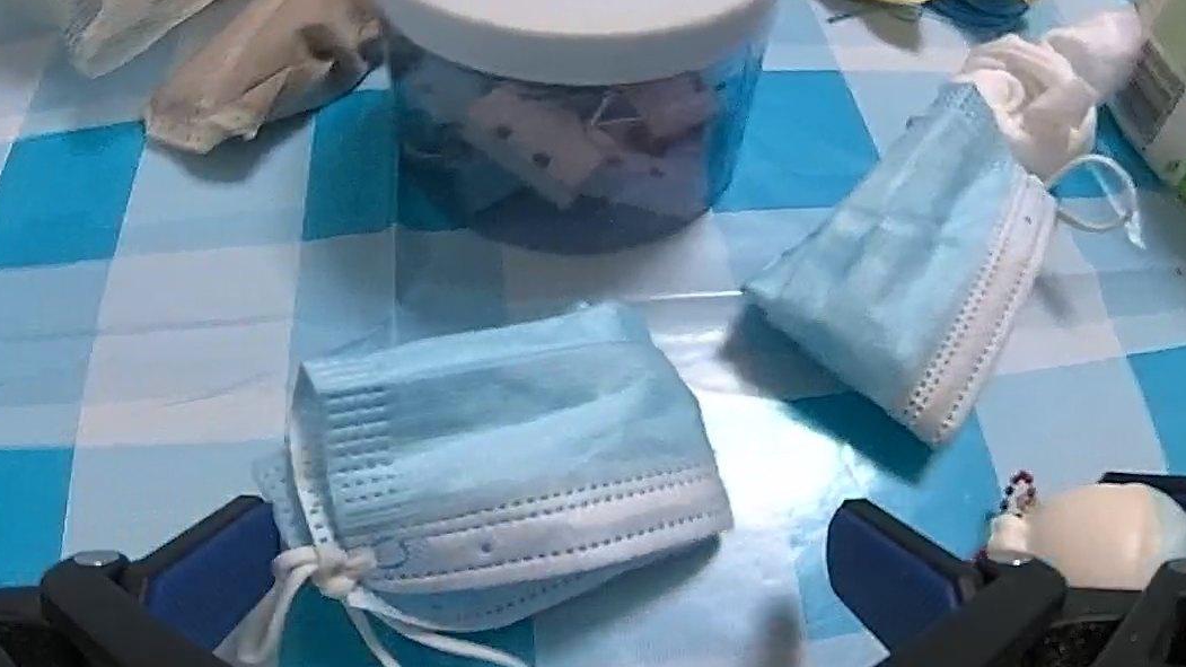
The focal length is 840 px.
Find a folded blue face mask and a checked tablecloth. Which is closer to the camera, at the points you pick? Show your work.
Folded blue face mask: at (503, 457), depth ≈ 14.9 cm
Checked tablecloth: at (1, 271), depth ≈ 21.2 cm
Depths: 14.9 < 21.2
Answer: folded blue face mask
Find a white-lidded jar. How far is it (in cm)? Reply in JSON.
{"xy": [577, 34], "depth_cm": 15.7}
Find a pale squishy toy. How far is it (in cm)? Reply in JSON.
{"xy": [1107, 542], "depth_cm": 12.8}
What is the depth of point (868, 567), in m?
0.12
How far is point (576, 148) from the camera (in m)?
0.18
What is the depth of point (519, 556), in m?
0.14
